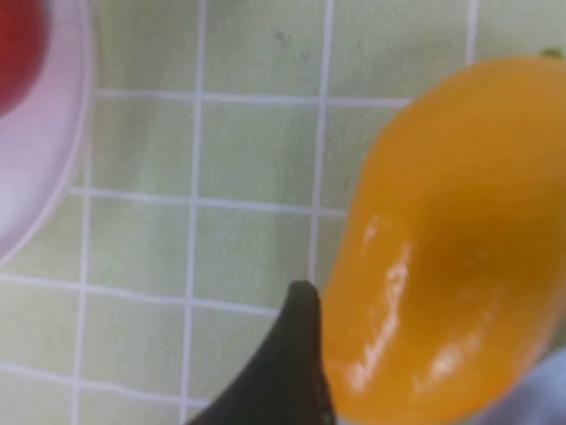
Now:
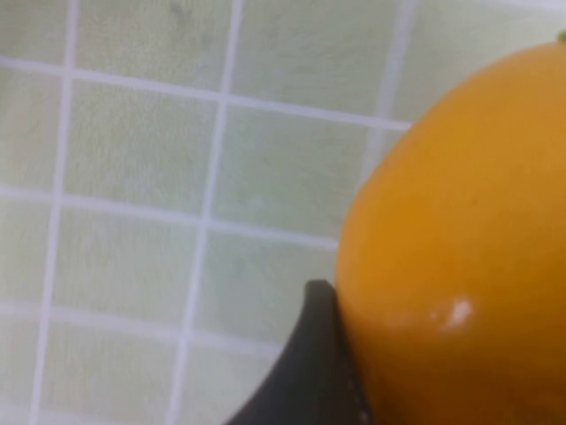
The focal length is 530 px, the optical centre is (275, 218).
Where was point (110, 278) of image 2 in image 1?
[239, 263]
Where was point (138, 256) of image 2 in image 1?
[260, 242]
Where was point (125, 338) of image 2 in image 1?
[254, 315]
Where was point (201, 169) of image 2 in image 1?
[307, 164]
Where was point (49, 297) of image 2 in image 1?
[191, 283]
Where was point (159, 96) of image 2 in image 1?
[270, 106]
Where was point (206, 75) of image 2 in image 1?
[307, 84]
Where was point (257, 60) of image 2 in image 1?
[349, 66]
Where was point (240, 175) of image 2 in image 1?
[342, 166]
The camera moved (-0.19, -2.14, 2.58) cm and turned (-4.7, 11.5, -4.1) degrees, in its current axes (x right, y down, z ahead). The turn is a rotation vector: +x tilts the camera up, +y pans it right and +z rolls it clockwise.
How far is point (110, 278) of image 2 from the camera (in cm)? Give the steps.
Same point in image 1: (239, 263)
Lens distortion: small
With the camera's turn undone = (239, 263) rotated by (4.7, -11.5, 4.1) degrees = (128, 213)
Parallax in y = 213 - 278 = -65 px
Pixels from centre = 213 - 218 = -5 px
Depth = (focal length * move down - pixels from centre * move ahead) / parallax = (530 * (-2.14) - (-5) * 2.58) / (-65) = (-1134.2 - (-12.9)) / (-65) = -1121.3 / (-65) = 17.3 cm
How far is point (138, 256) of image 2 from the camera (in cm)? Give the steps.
Same point in image 1: (260, 242)
Lens distortion: small
With the camera's turn undone = (260, 242) rotated by (4.7, -11.5, 4.1) degrees = (151, 193)
Parallax in y = 193 - 256 = -63 px
Pixels from centre = 193 - 218 = -25 px
Depth = (focal length * move down - pixels from centre * move ahead) / parallax = (530 * (-2.14) - (-25) * 2.58) / (-63) = (-1134.2 - (-64.5)) / (-63) = -1069.7 / (-63) = 17.0 cm
